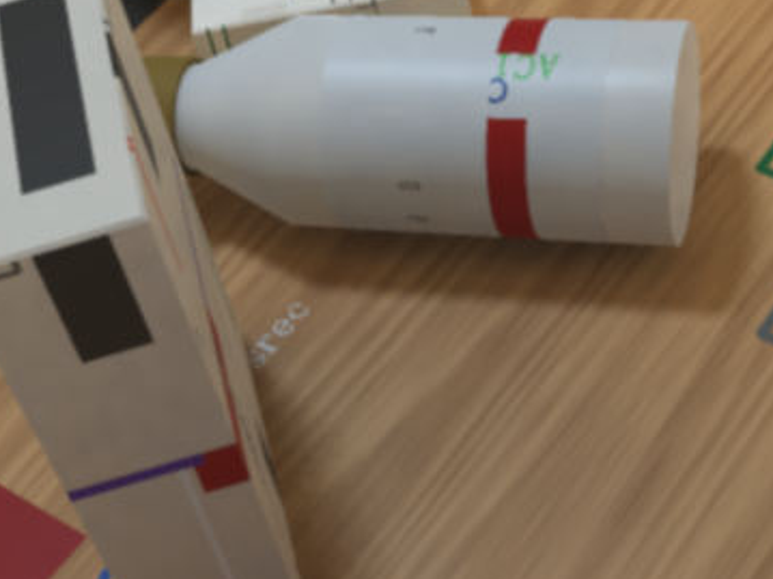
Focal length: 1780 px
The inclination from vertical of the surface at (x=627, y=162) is 30°.
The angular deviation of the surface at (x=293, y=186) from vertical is 7°.
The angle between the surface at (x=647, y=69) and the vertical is 77°.
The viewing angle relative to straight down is 42°.
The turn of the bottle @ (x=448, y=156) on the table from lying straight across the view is 13°.
